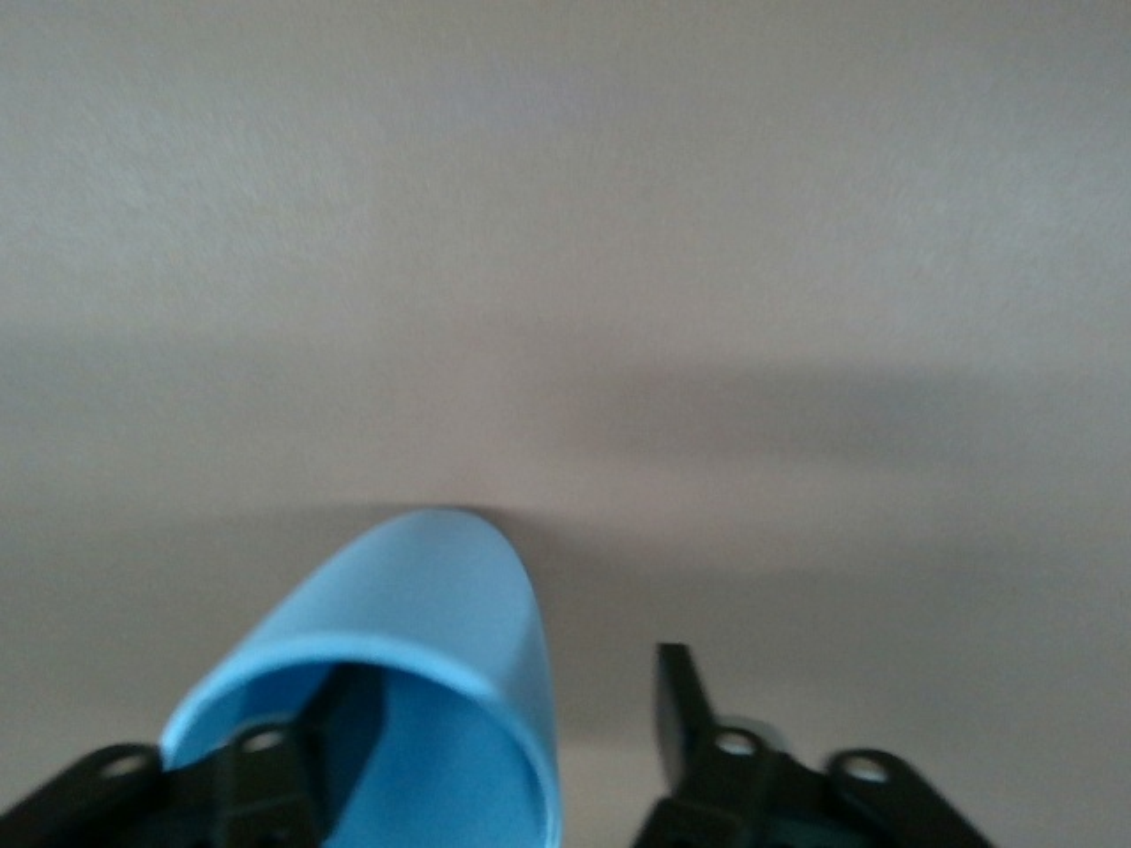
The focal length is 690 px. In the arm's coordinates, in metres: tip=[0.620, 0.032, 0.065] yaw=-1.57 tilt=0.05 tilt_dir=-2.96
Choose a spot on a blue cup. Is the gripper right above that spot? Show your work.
Blue cup: at (426, 601)
Where the gripper would land: (528, 633)
Offset right in the picture: about -0.017 m
Offset up in the picture: about 0.031 m
Picture right, in the arm's axes = (cos(yaw), sin(yaw)) = (cos(-1.57), sin(-1.57)) = (0.001, -1.000)
Picture up, in the arm's axes = (-sin(yaw), cos(yaw)) = (1.000, 0.001)
Move = offset right * picture right + offset up * picture up = -0.017 * (0.001, -1.000) + 0.031 * (1.000, 0.001) = (0.031, 0.017) m
Goal = tip + move = (0.620, 0.032) + (0.031, 0.017) = (0.651, 0.049) m
Length of the move = sqrt(0.031^2 + 0.017^2) = 0.035 m
Lined up (within 0.02 m)? 0.035 >= 0.02, so no
